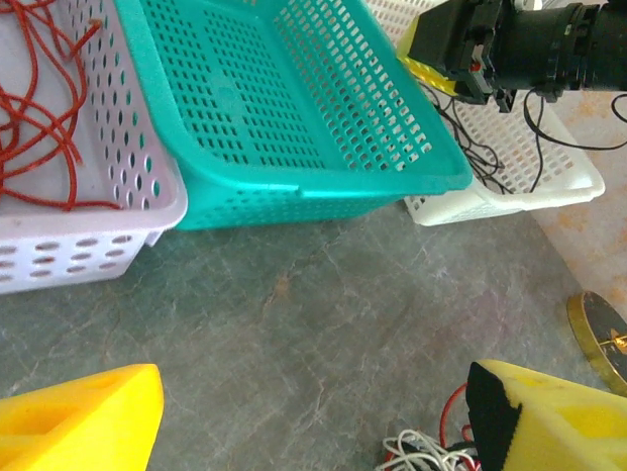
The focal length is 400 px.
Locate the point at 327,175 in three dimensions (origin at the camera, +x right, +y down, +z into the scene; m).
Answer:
(0.007, -0.032, 0.209)

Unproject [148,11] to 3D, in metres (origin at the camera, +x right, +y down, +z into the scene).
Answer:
(-0.151, -0.205, 0.359)

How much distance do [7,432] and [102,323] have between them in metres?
0.15

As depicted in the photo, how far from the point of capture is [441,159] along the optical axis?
337 millimetres

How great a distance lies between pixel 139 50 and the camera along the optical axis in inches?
7.05

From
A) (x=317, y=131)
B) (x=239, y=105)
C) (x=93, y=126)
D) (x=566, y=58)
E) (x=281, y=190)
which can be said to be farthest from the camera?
(x=317, y=131)

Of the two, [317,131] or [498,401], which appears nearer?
[498,401]

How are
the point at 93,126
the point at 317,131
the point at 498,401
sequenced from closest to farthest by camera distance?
the point at 498,401
the point at 93,126
the point at 317,131

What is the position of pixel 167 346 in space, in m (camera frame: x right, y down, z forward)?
(-0.083, 0.062, 0.222)

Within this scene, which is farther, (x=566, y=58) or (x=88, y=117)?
(x=566, y=58)

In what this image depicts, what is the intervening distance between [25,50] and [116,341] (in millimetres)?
207

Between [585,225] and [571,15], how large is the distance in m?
0.51

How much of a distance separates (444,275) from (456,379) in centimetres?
11.3

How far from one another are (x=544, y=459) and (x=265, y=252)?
0.25 m

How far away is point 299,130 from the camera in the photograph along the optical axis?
0.40 meters

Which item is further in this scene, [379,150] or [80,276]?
[379,150]

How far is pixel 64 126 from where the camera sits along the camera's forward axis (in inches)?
9.66

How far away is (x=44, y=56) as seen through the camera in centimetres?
26.6

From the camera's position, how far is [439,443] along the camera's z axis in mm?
297

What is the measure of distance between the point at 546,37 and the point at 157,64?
26.6cm

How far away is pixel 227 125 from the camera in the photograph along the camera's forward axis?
0.34 metres

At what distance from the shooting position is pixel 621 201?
0.64 meters

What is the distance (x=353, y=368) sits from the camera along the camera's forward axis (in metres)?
0.29
